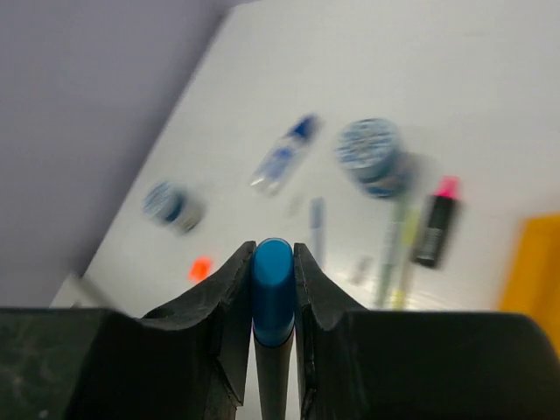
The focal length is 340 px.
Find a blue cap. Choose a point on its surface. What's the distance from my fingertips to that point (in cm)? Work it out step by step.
Where the fingertips would meet: pixel (274, 251), depth: about 14.9 cm
Blue cap: pixel (273, 286), depth: about 9.6 cm
Forward = object depth - fingertip depth = 9.6 - 14.9 = -5.3 cm
Right of the fingertips: about 0.2 cm
Down from the fingertips: about 0.3 cm
Straight-line distance = sqrt(forward^2 + right^2 + down^2) = sqrt((-5.3)^2 + 0.2^2 + 0.3^2) = 5.3 cm
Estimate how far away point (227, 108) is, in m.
0.647
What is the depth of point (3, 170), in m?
0.601
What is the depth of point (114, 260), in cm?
65.8
